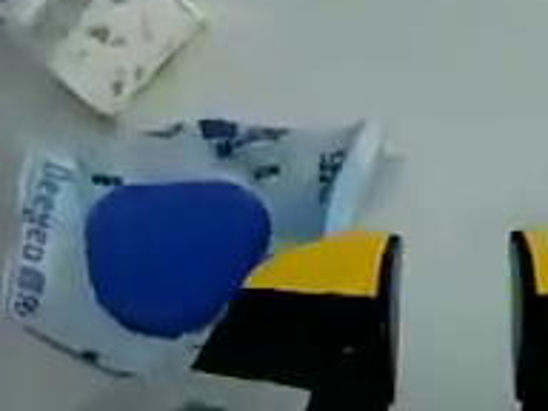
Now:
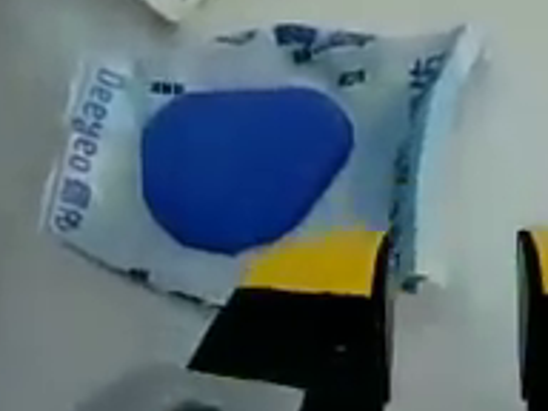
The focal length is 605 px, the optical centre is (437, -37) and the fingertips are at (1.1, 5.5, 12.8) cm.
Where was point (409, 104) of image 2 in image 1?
[318, 197]
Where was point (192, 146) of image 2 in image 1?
[130, 237]
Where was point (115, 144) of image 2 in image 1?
[63, 233]
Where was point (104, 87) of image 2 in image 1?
[50, 179]
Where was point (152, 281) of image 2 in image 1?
[102, 362]
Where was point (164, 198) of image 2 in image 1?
[108, 285]
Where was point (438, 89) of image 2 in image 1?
[338, 185]
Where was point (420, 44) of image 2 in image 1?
[326, 139]
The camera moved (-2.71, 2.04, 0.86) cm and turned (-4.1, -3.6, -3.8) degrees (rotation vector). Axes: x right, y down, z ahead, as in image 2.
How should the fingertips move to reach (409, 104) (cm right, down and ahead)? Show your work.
Same point in image 1: (318, 197)
Lens distortion: too large to triangulate
Depth by eye ≈ 21.8 cm
Right of the camera = (x - centre x) * depth / focal length = (409 - 437) * 21.8 / 605 = -1.0 cm
Down from the camera = (y - centre y) * depth / focal length = (104 - (-37)) * 21.8 / 605 = 5.1 cm
From the fingertips = (right, down, depth) - fingertips = (-1.0, 5.1, 21.8) - (1.1, 5.5, 12.8) = (-2.1, -0.4, 9.0) cm
Between the fingers? no
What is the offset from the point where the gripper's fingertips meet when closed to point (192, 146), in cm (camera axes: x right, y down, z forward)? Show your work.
Same point in image 1: (130, 237)
Lens distortion: too large to triangulate
Depth by eye ≈ 23.6 cm
Right of the camera ≈ -10.5 cm
Down from the camera ≈ 7.9 cm
From the fingertips = (right, down, depth) - fingertips = (-10.5, 7.9, 23.6) - (1.1, 5.5, 12.8) = (-11.6, 2.4, 10.8) cm
Between the fingers? no
